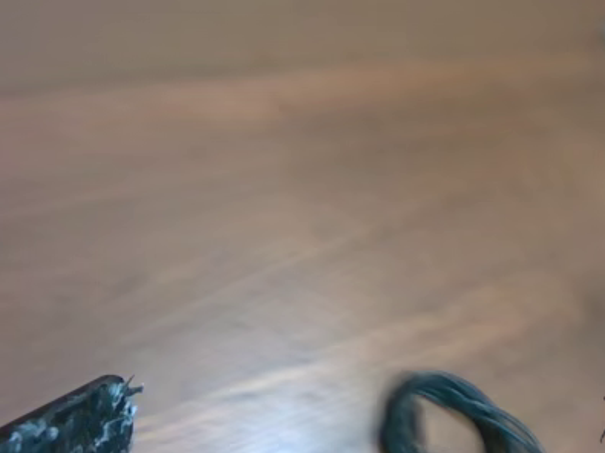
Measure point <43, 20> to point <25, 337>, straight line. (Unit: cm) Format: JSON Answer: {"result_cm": 30.3}
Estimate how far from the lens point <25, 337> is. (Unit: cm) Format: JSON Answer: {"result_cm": 40.7}
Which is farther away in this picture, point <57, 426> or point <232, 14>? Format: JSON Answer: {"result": "point <232, 14>"}
